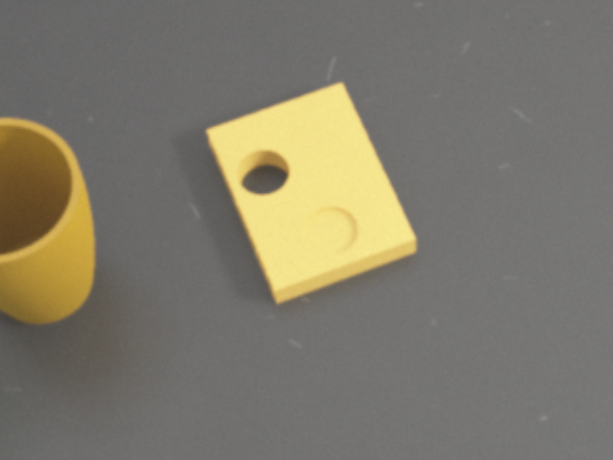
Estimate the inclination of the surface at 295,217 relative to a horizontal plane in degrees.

about 1°

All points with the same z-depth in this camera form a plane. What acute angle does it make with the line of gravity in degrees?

about 61°

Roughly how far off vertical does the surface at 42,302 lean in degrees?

about 10°

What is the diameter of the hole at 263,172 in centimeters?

about 3 centimetres

